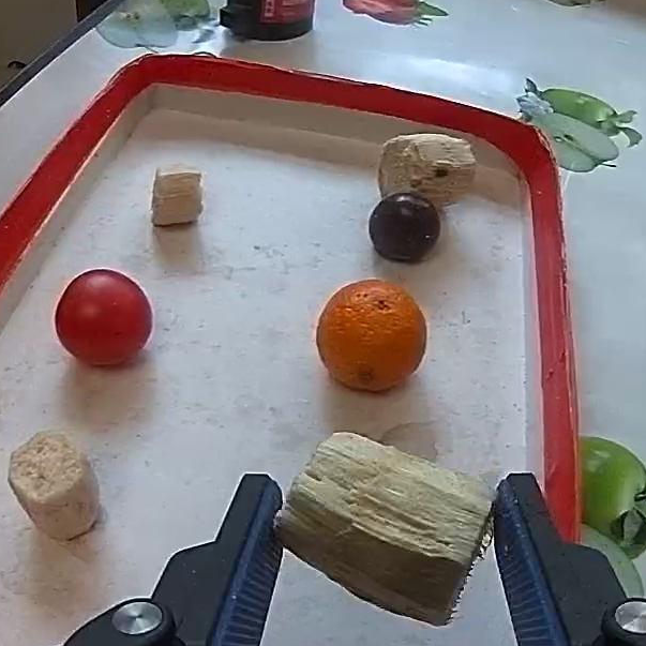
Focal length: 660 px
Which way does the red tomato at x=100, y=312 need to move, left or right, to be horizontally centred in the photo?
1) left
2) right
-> 2
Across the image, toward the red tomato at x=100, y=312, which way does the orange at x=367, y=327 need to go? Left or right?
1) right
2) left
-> 2
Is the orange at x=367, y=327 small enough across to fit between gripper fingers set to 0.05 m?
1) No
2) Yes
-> 2
